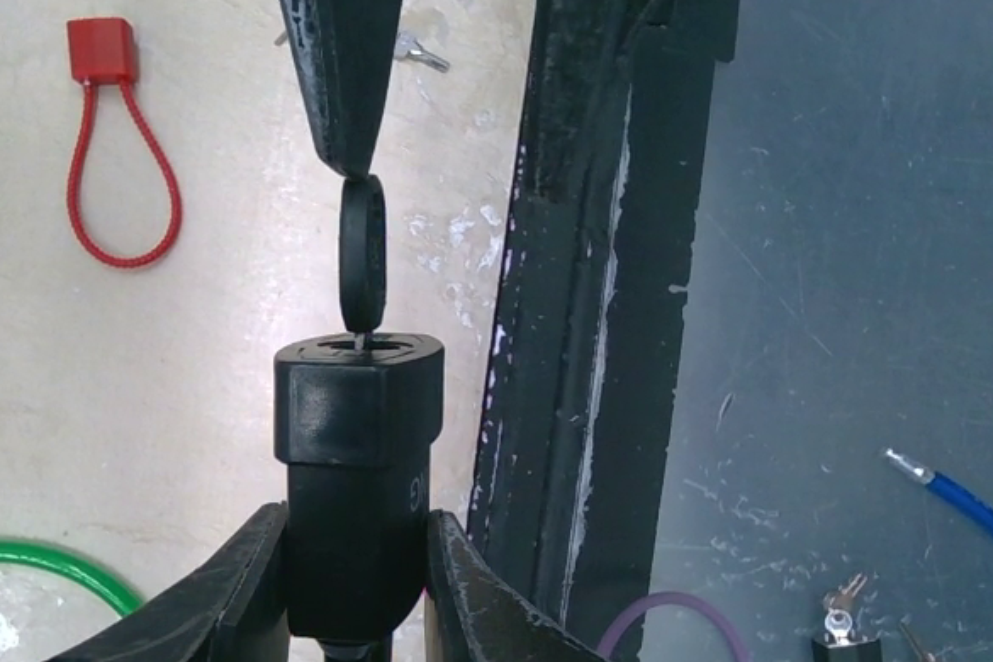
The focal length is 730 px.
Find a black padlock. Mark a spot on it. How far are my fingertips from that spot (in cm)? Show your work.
Where the fingertips would meet: at (359, 523), depth ≈ 14.8 cm
Black padlock: at (359, 396), depth ≈ 11.6 cm
Forward = object depth - fingertip depth = 11.6 - 14.8 = -3.2 cm
Right of the fingertips ≈ 0.2 cm
Down from the fingertips ≈ -2.5 cm
Total distance = √(forward² + right² + down²) = √((-3.2)² + 0.2² + (-2.5)²) = 4.1 cm
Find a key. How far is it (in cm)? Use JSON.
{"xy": [415, 56], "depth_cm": 43.3}
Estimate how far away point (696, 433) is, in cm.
43.0
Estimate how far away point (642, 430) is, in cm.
42.7
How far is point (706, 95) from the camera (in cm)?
44.0
